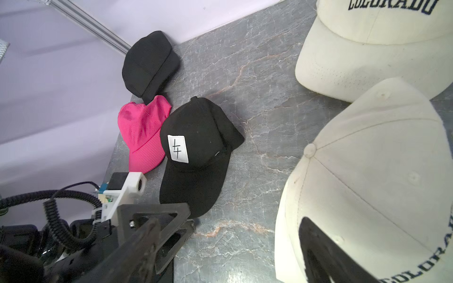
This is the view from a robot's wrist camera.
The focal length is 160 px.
Which side of the pink cap at pixel [140, 118] is its near side to the gripper, right or left, as the camera sees it?
=> right
Is the black fabric baseball cap at pixel [200, 138] inside a full-height crop that spans from the image's right edge to the gripper?
=> no
In a nearest-first ordering of the black fabric baseball cap at pixel [200, 138] and the pink cap at pixel [140, 118] by distance from the camera, would placing the pink cap at pixel [140, 118] first be correct or wrong?
=> wrong
